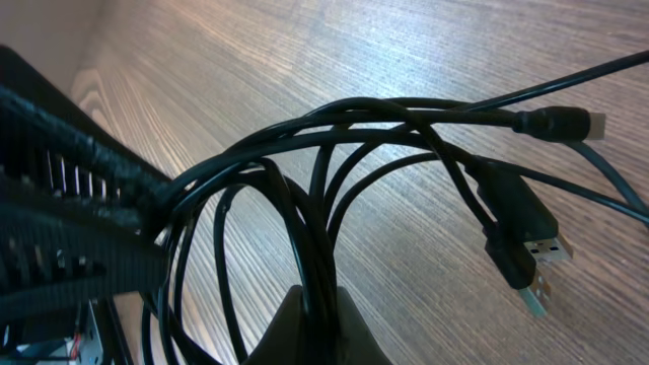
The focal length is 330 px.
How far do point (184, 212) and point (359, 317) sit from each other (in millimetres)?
66

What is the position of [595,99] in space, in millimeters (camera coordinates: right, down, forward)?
(127, -38, 150)

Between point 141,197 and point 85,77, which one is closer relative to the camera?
point 141,197

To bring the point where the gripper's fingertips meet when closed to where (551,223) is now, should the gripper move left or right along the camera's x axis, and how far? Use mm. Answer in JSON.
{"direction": "right", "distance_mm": 76}

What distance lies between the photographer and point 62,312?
0.388 m

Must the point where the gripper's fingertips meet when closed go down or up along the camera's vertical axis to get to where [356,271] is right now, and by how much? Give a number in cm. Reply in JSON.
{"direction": "down", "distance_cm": 2.3}

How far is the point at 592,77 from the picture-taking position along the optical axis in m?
0.152

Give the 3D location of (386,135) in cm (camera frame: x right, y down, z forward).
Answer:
(1.8, -1.3, 9.3)

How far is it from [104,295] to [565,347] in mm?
180

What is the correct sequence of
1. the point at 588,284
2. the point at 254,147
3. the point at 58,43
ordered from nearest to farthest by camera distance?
1. the point at 254,147
2. the point at 588,284
3. the point at 58,43

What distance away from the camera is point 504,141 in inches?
6.74

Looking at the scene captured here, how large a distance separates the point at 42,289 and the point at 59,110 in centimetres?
5.1

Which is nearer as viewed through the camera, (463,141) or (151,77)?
(463,141)

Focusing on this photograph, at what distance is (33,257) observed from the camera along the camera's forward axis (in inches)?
3.35

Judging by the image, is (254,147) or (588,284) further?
(588,284)

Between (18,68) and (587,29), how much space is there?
0.230 meters

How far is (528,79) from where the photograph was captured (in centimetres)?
16.9

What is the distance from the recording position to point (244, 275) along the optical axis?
0.907ft

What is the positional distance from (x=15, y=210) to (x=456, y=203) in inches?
7.06

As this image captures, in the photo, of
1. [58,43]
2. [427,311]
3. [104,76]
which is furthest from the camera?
[58,43]

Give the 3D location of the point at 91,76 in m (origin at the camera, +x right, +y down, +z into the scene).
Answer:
(-0.459, -0.210, 0.651)

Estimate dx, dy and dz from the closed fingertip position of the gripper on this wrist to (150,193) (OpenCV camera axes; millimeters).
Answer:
(-55, -31, 12)

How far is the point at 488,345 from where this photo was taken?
0.160 m

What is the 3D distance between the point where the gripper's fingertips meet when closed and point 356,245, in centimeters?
12.3

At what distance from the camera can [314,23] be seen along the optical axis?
0.902 ft

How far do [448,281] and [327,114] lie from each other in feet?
0.426

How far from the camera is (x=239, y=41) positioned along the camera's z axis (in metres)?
0.340
